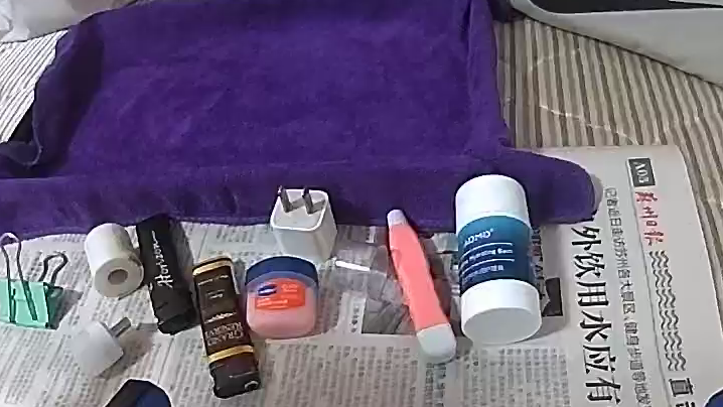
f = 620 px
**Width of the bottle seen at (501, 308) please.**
Just about 1.3 inches.

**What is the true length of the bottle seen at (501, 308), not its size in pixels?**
It comes to about 3.2 inches.

